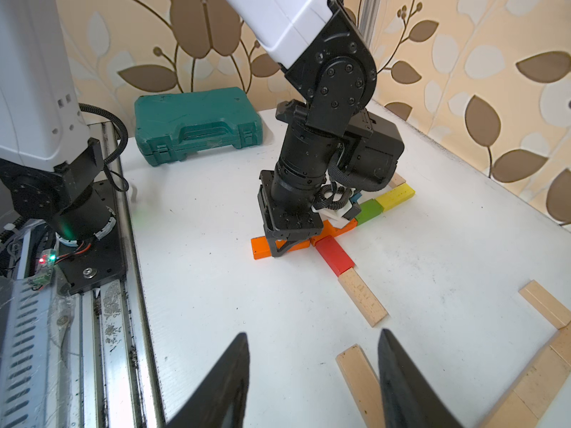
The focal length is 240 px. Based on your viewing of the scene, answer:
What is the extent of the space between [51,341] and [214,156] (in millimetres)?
366

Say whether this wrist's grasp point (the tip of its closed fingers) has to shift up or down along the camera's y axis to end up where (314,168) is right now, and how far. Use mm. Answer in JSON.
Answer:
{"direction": "up", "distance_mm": 95}

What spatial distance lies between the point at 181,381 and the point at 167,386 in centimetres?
1.4

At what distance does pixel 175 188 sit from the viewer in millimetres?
476

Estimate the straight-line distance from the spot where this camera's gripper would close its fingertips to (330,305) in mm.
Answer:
254

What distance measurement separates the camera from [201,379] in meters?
0.28

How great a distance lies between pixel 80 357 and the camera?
0.969 ft

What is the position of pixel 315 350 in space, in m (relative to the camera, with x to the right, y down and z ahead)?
(0.039, 0.158, 0.298)

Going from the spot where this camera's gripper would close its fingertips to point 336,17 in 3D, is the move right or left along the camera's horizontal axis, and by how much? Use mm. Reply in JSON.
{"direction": "right", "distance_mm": 29}

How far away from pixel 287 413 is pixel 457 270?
31.7 centimetres

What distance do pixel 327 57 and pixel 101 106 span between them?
602mm

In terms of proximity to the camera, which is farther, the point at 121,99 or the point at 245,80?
the point at 245,80

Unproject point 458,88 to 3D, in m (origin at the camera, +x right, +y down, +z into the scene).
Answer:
(0.401, -0.270, 0.514)

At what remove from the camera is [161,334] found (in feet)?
1.02

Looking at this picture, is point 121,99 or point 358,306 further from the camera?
point 121,99

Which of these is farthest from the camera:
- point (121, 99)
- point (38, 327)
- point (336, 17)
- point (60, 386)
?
point (121, 99)

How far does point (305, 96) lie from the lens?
20.8 centimetres

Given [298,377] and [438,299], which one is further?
[438,299]

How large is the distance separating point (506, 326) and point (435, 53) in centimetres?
55.1

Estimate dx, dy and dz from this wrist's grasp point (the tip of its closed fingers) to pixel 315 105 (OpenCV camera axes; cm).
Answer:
(1.8, -13.9, 11.3)

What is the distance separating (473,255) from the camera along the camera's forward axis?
386 millimetres

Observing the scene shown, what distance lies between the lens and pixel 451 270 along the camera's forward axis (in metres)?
0.37

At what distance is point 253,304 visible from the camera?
0.33 metres

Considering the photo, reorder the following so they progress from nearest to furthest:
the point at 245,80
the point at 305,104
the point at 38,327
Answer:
the point at 305,104 → the point at 38,327 → the point at 245,80

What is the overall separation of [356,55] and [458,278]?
349 millimetres

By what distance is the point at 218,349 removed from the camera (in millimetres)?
300

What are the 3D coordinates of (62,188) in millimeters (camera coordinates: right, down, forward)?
(-250, -28, 297)
